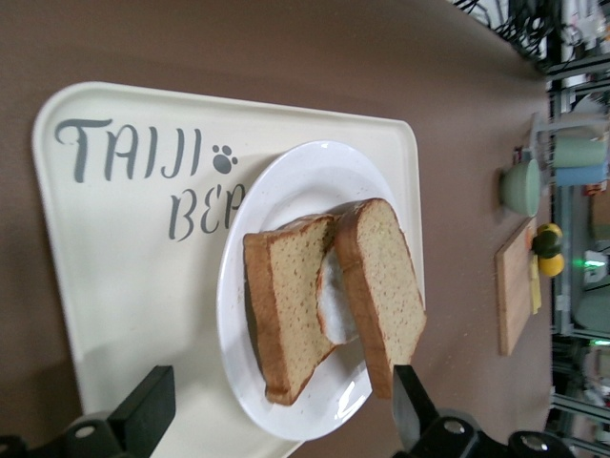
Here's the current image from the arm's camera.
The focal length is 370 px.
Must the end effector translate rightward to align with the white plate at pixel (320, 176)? Yes.
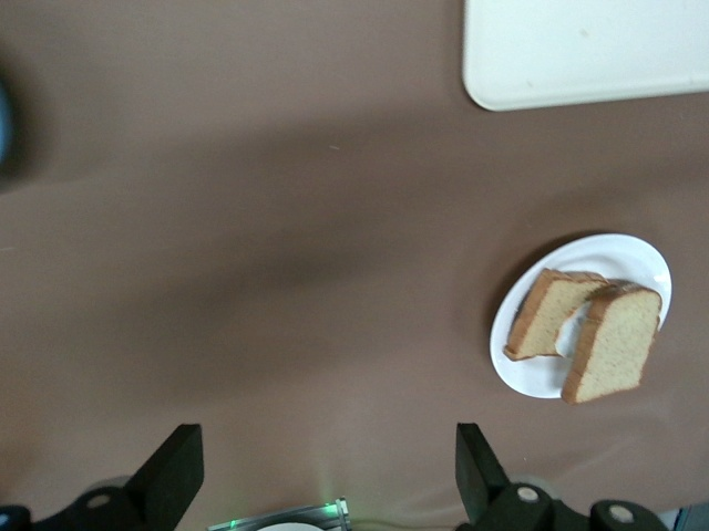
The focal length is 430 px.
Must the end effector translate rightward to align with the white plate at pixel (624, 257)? Yes.
